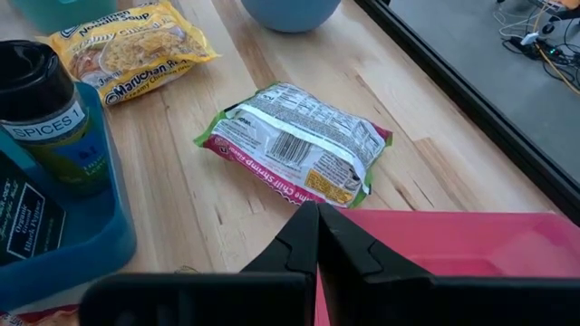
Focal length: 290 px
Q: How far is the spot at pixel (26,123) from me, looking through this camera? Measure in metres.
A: Depth: 0.161 m.
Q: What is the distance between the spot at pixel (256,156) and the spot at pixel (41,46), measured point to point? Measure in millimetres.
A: About 149 mm.
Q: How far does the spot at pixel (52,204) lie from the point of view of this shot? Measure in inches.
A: Approximately 8.0 in.
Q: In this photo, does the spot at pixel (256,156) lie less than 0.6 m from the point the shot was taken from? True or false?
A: true
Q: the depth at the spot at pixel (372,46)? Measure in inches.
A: 16.1 in or so.
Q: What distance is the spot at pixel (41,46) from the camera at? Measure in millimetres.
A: That's 165 mm.
